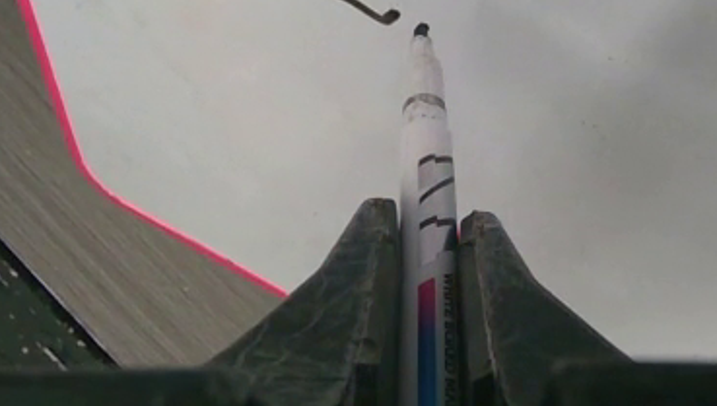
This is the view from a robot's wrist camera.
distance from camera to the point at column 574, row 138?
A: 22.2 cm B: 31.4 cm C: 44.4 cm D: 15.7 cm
A
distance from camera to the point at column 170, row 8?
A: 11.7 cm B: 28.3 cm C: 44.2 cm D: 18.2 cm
B
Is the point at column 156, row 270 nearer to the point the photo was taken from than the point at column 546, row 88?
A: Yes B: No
B
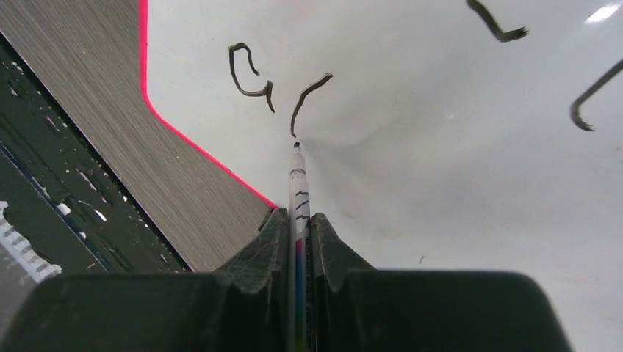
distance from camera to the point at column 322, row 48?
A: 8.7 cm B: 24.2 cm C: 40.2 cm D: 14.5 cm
D
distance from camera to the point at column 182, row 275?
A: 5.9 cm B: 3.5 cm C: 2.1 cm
B
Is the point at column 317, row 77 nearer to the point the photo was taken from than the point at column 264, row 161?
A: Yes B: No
A
